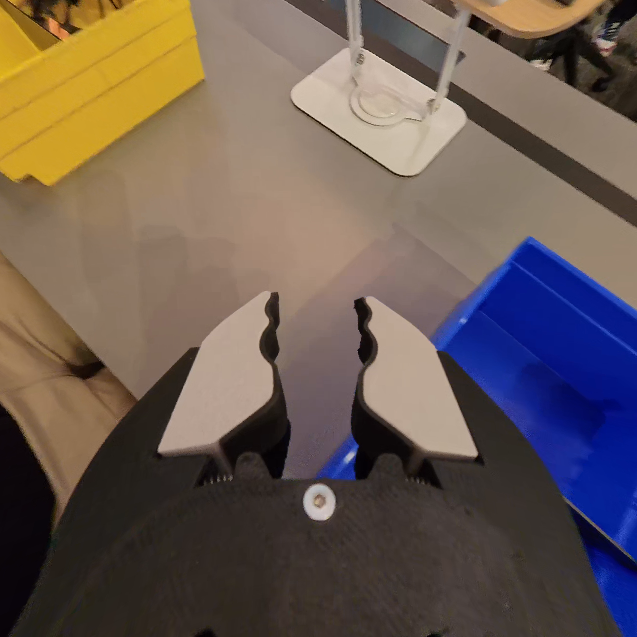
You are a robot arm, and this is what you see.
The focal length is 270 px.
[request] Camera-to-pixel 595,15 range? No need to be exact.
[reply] 166 centimetres
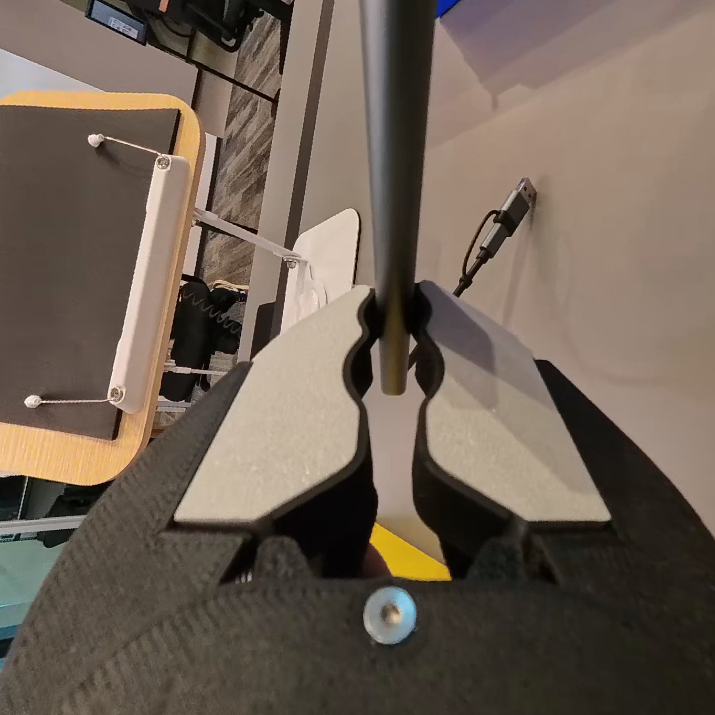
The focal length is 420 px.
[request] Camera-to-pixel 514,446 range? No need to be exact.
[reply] 7 centimetres
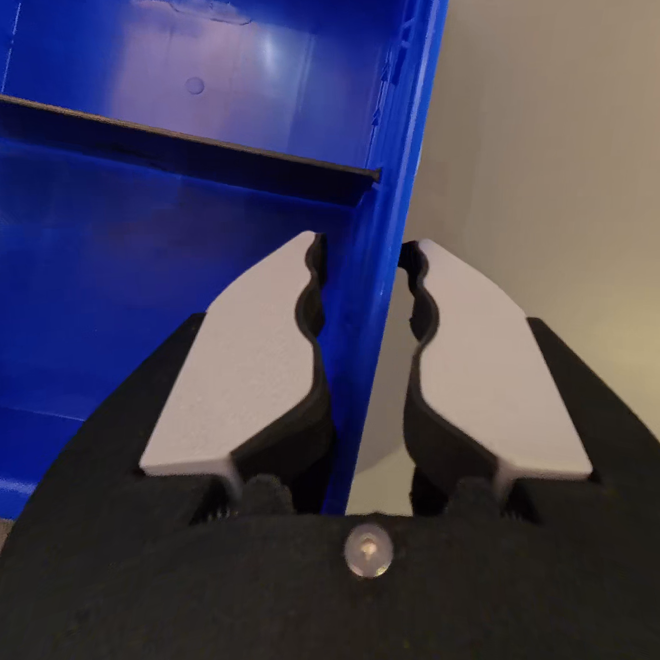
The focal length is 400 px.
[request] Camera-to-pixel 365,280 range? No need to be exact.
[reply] 12 centimetres
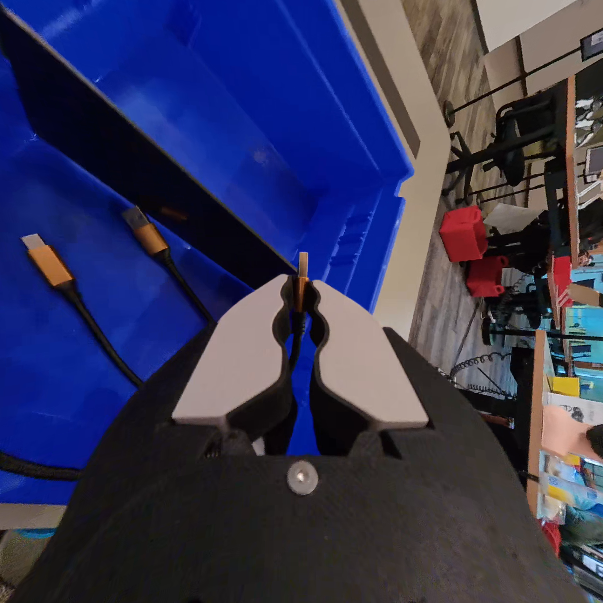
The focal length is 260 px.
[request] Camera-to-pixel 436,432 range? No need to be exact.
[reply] 6 centimetres
